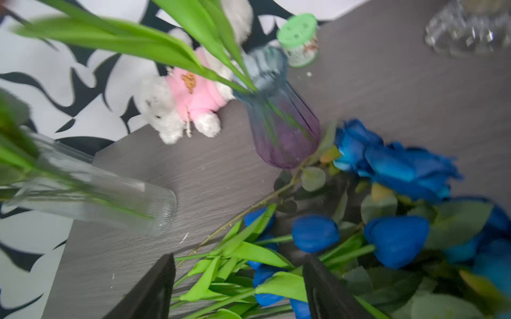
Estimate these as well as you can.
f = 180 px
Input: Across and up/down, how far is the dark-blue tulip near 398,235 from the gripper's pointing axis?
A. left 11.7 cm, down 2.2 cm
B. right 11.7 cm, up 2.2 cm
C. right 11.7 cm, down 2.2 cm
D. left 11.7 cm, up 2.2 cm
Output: C. right 11.7 cm, down 2.2 cm
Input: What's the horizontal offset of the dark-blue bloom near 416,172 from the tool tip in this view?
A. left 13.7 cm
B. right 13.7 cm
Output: B. right 13.7 cm
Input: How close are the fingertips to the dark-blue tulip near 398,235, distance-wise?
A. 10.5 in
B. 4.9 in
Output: B. 4.9 in
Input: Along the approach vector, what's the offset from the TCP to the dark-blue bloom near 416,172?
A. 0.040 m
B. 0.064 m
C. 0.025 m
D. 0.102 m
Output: B. 0.064 m
